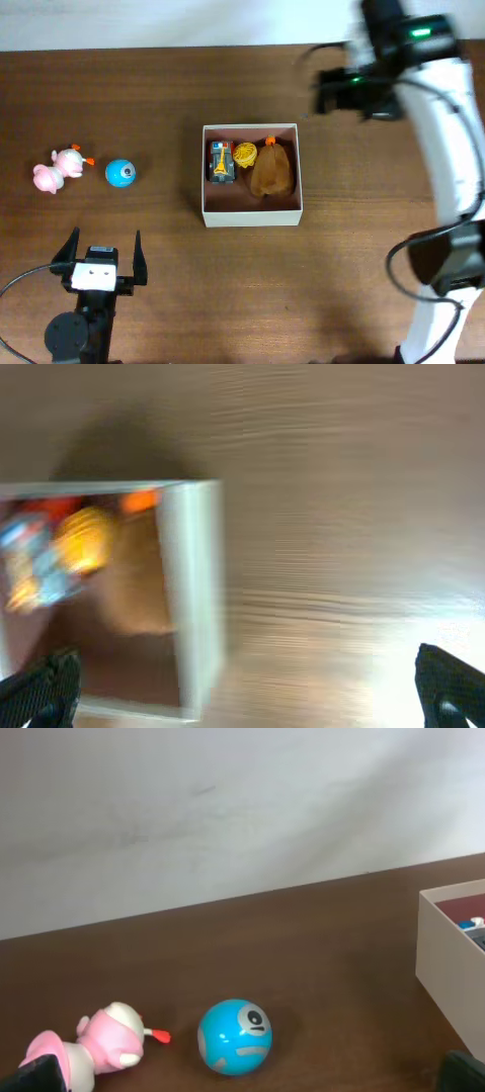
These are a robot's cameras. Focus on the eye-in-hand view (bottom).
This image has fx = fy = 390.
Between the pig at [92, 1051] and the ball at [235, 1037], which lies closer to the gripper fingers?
ball
